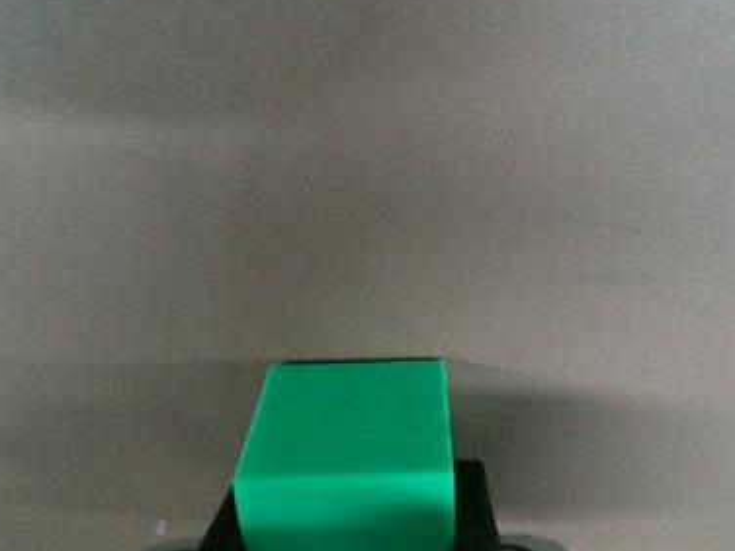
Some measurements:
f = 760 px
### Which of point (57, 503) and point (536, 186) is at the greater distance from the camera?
point (57, 503)

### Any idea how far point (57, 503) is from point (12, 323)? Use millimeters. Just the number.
46

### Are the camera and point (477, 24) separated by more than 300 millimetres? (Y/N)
N

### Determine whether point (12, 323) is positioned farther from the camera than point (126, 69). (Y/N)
Y

